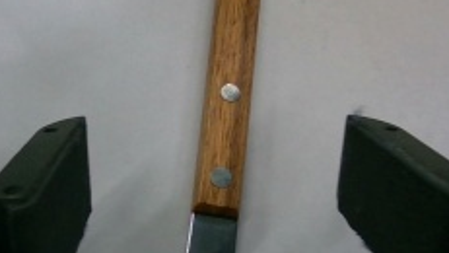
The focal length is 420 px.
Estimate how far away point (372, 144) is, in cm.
8.3
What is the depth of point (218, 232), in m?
0.117
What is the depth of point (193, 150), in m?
0.133
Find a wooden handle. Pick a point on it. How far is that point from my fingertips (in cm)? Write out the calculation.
Where the fingertips would meet: pixel (218, 143), depth ≈ 11.4 cm
Wooden handle: pixel (224, 129), depth ≈ 12.6 cm
Ahead = object depth - fingertip depth = 12.6 - 11.4 = 1.2 cm
Right of the fingertips ≈ 0.3 cm
Down from the fingertips ≈ -0.3 cm
Distance = √(ahead² + right² + down²) = √(1.2² + 0.3² + (-0.3)²) = 1.3 cm
